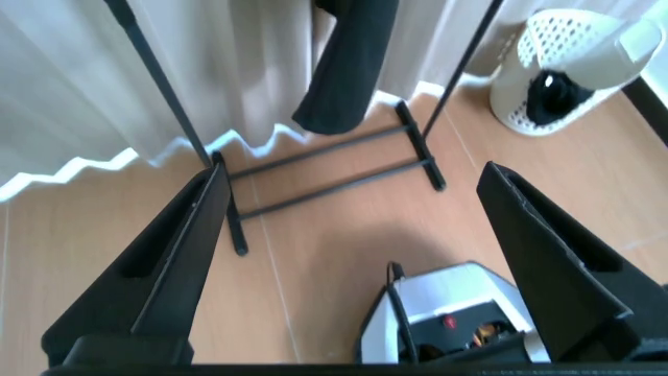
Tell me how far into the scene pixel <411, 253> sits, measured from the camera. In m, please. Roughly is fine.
1.15 meters.
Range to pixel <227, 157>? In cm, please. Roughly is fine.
128 centimeters.
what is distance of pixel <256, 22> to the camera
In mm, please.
887 millimeters.
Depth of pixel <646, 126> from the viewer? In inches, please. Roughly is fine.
56 inches.
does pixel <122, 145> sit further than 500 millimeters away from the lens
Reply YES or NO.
YES.
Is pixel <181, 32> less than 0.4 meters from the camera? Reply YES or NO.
NO.
